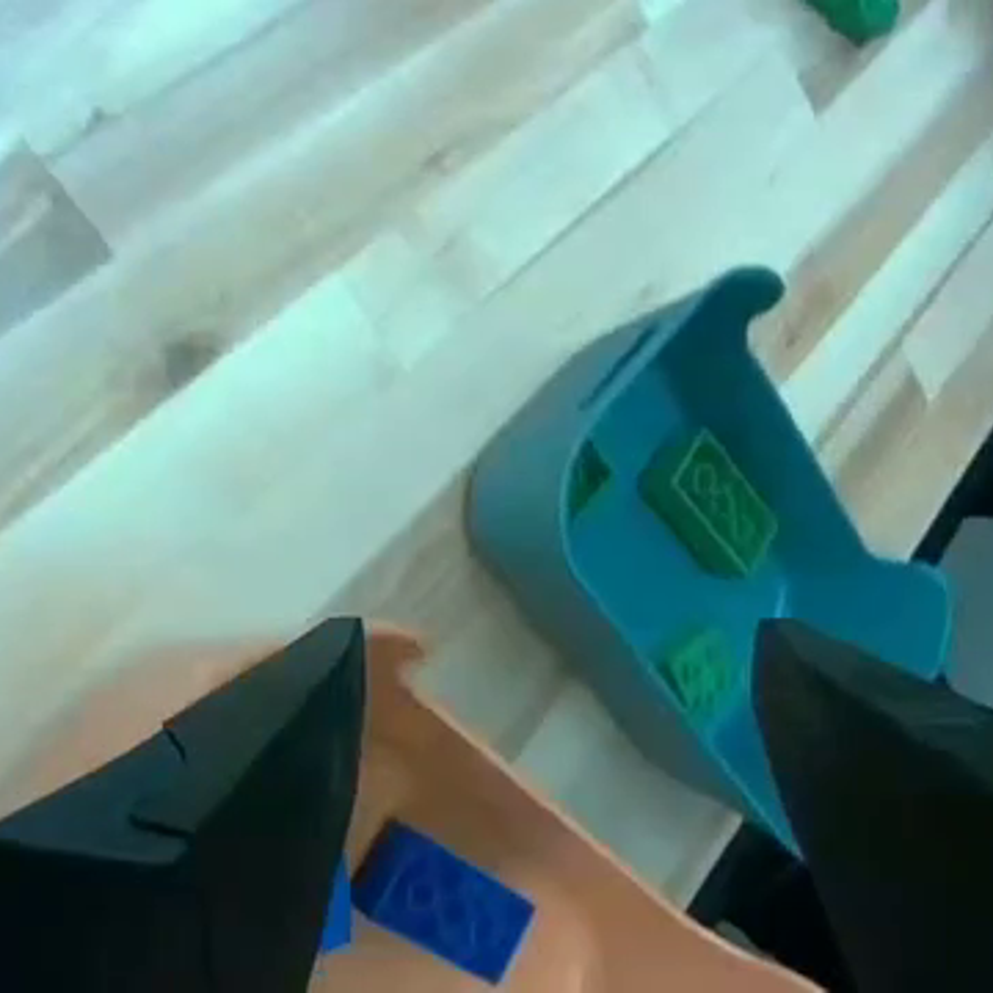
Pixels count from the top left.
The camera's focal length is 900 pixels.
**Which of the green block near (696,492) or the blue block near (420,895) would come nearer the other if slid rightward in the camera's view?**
the blue block

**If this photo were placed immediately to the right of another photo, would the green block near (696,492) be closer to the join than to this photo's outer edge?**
no

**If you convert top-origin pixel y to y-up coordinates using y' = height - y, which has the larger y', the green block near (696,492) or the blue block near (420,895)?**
the green block

